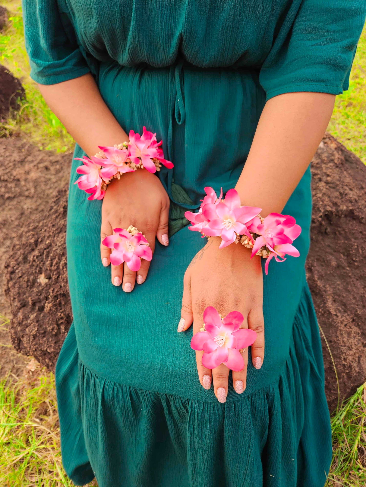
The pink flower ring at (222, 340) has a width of 6.8 centimetres.
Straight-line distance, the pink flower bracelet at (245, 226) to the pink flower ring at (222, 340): 12.0 centimetres.
